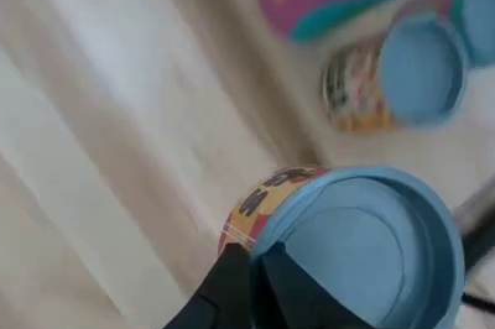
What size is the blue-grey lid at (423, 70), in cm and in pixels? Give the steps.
Actual size ≈ 6.3 cm
Edge pixels: (423, 14), (423, 124)
Apparent size = 124 - 14 = 110 px
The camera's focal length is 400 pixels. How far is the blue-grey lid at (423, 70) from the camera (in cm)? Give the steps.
Distance = focal length × actual size / apparent size = 400 × 6.3 / 110 = 22.9 cm
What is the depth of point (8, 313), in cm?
26.4
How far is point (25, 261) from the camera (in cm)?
26.5
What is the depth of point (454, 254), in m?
0.123
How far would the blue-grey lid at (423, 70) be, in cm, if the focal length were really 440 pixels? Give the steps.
Distance = focal length × actual size / apparent size = 440 × 6.3 / 110 = 25.2 cm
